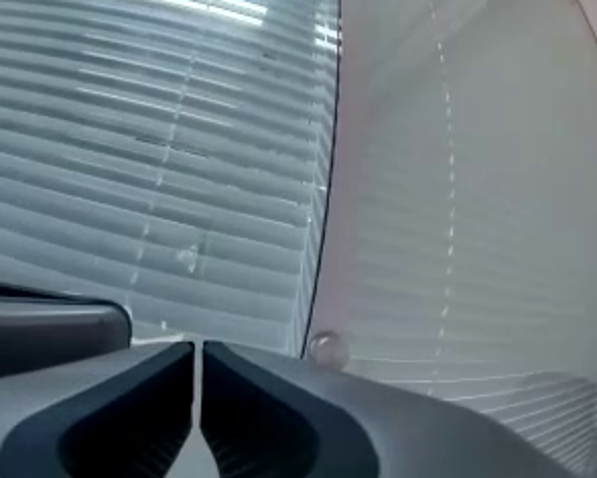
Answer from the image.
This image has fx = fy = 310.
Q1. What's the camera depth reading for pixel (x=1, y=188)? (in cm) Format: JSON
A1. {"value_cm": 17.3}

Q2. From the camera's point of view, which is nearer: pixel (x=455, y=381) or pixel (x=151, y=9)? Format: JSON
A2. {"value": "pixel (x=151, y=9)"}

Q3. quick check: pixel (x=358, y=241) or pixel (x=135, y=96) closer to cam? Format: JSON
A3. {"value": "pixel (x=135, y=96)"}

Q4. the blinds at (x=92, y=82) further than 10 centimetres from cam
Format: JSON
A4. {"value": true}

